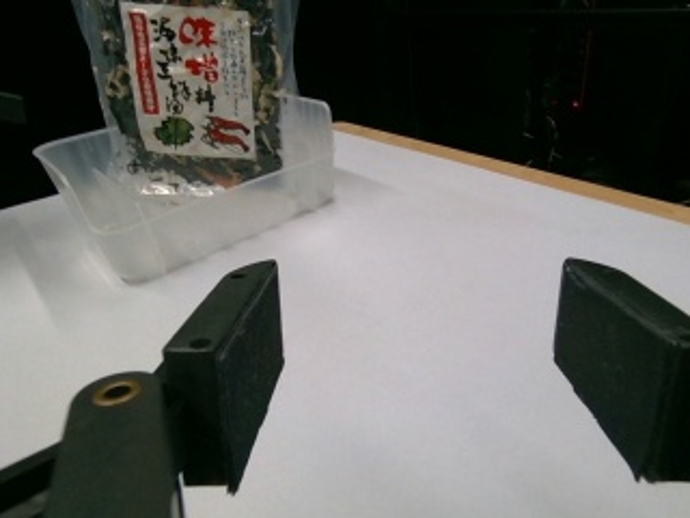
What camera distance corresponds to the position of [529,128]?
5.728 feet

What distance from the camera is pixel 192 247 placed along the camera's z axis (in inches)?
15.57

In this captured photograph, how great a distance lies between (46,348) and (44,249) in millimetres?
169

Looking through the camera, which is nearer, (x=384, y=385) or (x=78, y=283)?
(x=384, y=385)

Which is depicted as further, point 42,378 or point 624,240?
point 624,240

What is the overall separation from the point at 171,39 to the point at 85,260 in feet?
0.67

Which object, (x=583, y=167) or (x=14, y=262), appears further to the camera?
(x=583, y=167)

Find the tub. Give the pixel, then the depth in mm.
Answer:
(154,221), 365 mm

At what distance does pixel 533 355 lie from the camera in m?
0.26

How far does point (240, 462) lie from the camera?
0.252 feet

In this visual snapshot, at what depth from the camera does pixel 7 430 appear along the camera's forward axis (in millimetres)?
267

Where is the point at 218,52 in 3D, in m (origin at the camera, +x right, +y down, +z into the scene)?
(-0.104, -0.171, 0.396)

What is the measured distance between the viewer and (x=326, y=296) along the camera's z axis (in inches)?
13.27

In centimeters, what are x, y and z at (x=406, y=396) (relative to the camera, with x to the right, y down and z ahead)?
(3.4, 7.4, 25.0)

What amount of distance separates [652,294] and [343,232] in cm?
34.6

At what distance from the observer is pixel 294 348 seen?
295 mm

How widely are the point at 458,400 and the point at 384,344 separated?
0.06 m

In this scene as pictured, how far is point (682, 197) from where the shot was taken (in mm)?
1730
